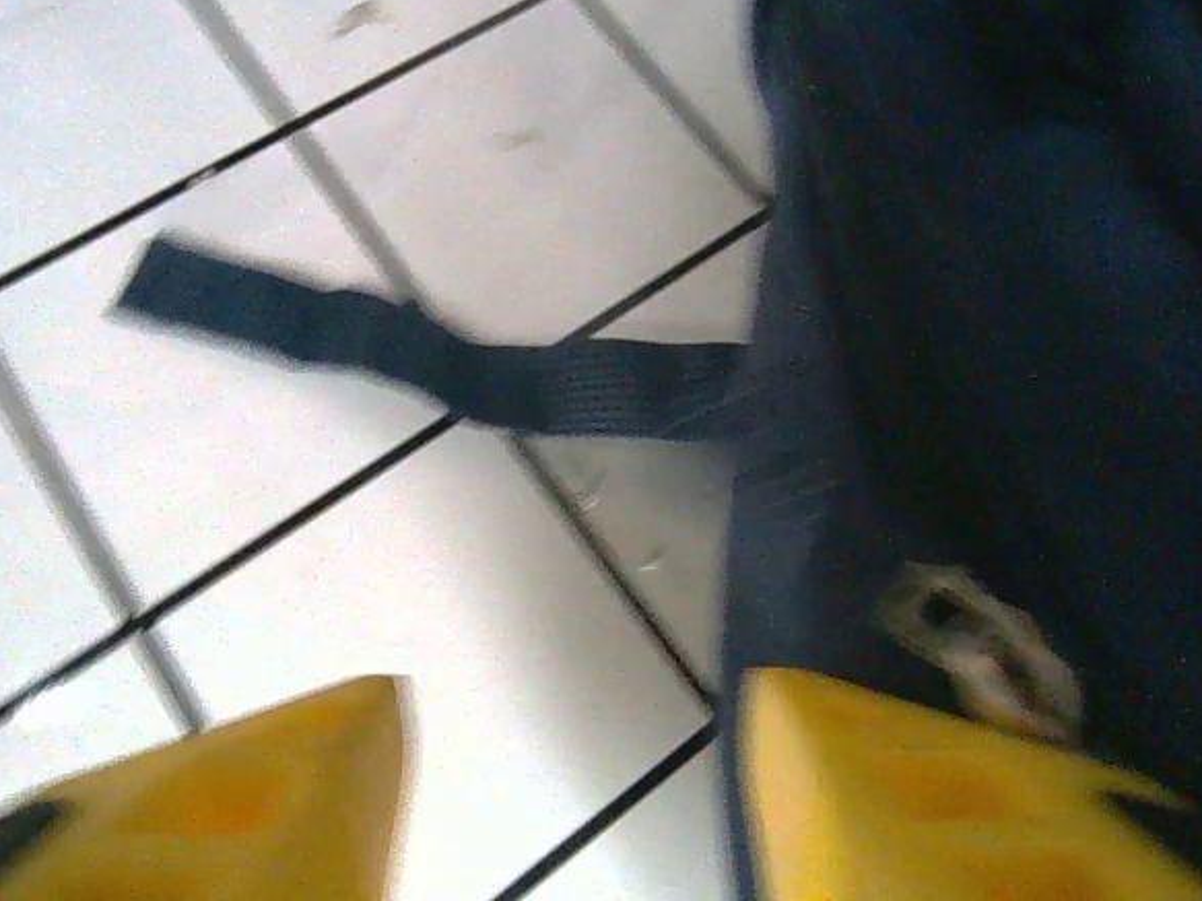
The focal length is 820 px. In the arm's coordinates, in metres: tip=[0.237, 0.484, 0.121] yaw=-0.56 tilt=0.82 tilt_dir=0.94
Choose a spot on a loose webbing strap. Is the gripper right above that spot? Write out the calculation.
Loose webbing strap: pixel (396, 345)
Spot straight below the gripper: (544, 716)
Gap right in the picture ≈ -0.039 m
Gap up in the picture ≈ 0.092 m
Picture right, in the arm's axes = (cos(yaw), sin(yaw)) = (cos(-0.56), sin(-0.56)) = (0.847, -0.531)
Picture up, in the arm's axes = (-sin(yaw), cos(yaw)) = (0.531, 0.847)
Move = gap right * picture right + gap up * picture up = -0.039 * (0.847, -0.531) + 0.092 * (0.531, 0.847) = (0.016, 0.099) m
New position = tip + move = (0.237, 0.484) + (0.016, 0.099) = (0.253, 0.583) m
Length of the move = sqrt(0.016^2 + 0.099^2) = 0.100 m
Lined up (within 0.02 m)? 0.100 >= 0.02, so no
